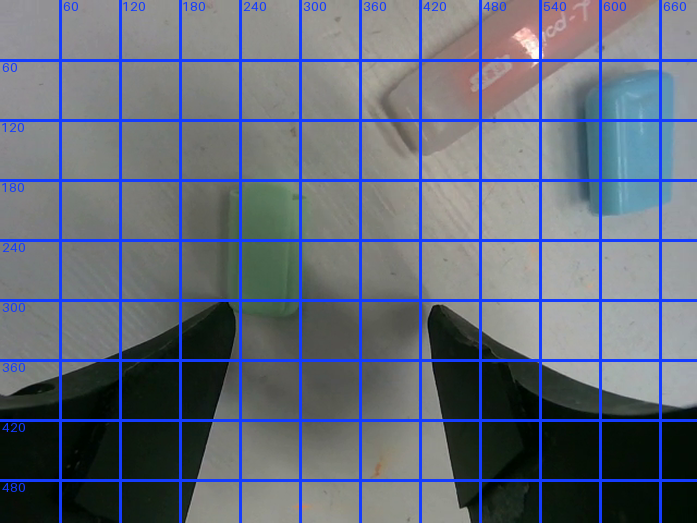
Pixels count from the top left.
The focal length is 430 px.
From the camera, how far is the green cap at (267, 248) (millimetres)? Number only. 138
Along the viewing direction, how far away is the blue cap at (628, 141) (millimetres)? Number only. 125
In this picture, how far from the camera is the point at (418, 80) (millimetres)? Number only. 123
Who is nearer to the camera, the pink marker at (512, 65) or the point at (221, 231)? pink marker at (512, 65)
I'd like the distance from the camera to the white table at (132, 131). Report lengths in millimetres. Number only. 129
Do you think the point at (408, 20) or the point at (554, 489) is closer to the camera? point at (554, 489)
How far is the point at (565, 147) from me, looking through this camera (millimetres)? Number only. 141
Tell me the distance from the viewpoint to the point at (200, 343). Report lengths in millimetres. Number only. 117
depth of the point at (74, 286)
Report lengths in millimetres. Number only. 143
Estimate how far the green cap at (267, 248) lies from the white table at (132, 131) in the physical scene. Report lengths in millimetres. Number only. 54
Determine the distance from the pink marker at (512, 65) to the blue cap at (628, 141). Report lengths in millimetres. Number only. 42
